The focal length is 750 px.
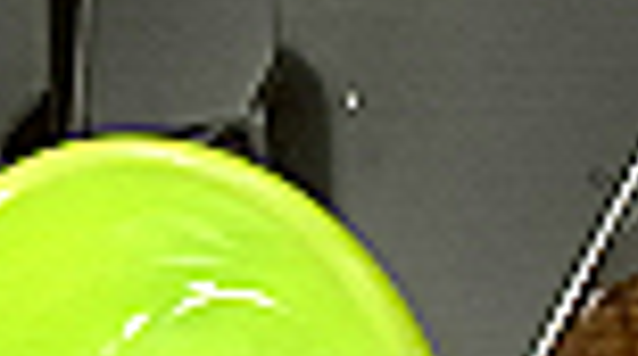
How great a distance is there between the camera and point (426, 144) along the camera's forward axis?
0.422 metres

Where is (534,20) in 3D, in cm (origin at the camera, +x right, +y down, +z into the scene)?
(11.7, -8.6, 40.6)

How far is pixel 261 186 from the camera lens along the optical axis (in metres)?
0.142

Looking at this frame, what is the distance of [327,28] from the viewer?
0.454 m

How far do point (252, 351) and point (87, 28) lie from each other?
48.4cm

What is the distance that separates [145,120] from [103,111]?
0.040 metres

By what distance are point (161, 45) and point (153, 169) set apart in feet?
1.399

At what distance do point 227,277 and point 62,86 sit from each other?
1.500 feet

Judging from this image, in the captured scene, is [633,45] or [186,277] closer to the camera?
[186,277]

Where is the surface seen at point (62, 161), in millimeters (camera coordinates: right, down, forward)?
(-50, -3, 145)

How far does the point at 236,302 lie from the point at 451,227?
0.267 meters

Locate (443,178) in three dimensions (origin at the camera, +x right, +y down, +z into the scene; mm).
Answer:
(69, 0, 417)

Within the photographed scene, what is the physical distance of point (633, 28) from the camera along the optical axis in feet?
1.269

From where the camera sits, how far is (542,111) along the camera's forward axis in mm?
398

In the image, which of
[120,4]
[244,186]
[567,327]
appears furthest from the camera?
[120,4]

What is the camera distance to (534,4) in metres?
0.407

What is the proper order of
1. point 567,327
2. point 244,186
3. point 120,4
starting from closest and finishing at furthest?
1. point 244,186
2. point 567,327
3. point 120,4

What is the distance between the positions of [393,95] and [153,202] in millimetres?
299

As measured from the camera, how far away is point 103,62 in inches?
22.60

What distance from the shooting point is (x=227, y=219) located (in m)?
0.151

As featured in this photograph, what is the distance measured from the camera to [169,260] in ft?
0.518

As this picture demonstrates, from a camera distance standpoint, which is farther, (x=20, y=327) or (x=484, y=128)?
(x=484, y=128)

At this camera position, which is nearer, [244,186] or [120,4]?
[244,186]
